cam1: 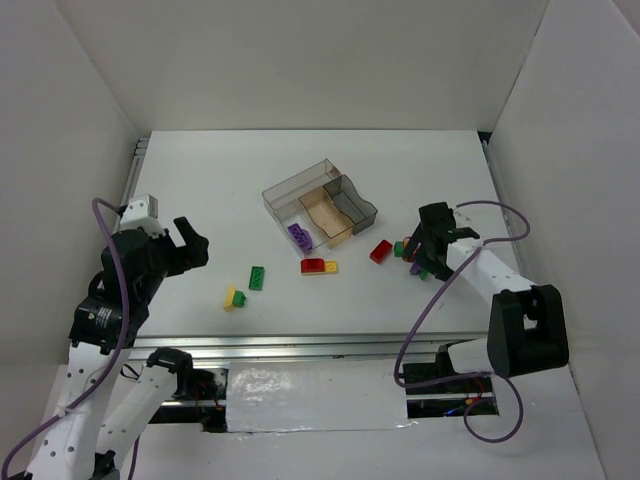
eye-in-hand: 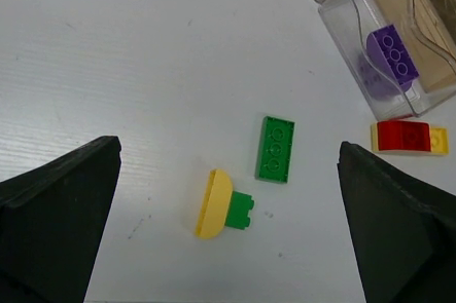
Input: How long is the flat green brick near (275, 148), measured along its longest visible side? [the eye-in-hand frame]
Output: around 64 mm
